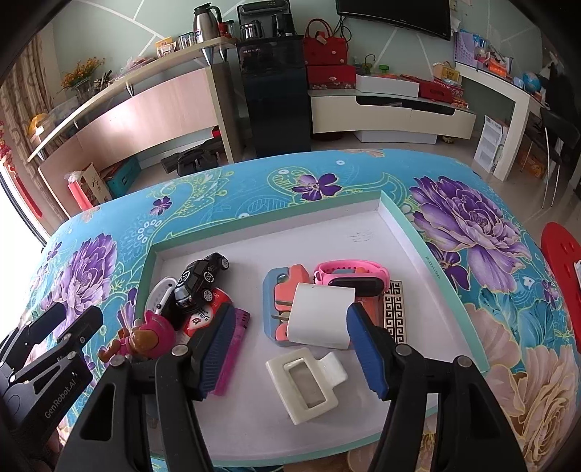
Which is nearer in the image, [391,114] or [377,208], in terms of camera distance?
[377,208]

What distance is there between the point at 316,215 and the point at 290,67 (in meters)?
1.022

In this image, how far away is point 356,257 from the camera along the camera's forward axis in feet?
0.736

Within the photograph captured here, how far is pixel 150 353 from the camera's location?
13.6cm

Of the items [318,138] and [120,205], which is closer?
[120,205]

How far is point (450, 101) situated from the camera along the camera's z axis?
1026mm

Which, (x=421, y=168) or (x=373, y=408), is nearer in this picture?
(x=373, y=408)

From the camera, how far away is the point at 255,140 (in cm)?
112.7

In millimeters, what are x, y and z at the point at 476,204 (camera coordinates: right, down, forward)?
(292, -70, 250)

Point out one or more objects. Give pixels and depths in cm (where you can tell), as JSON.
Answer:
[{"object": "red disc", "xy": [563, 261]}, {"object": "black-and-gold patterned card", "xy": [394, 313], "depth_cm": 16.5}, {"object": "pink wristband", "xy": [349, 275], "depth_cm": 16.6}, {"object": "magenta comb", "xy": [233, 359], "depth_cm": 16.7}, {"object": "white charger block", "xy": [320, 316], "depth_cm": 14.1}, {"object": "black toy car", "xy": [197, 280], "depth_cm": 18.4}]

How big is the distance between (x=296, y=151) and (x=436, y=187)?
1051 millimetres

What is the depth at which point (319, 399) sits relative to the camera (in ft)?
0.409

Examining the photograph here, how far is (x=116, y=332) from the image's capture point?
19.2 centimetres

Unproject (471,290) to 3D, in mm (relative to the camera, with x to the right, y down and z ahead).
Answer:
(194, 44, 177)

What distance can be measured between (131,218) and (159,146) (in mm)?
1426

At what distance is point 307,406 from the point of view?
12.0 cm

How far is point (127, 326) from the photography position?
7.81 inches

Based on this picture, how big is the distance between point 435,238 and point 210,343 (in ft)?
0.844
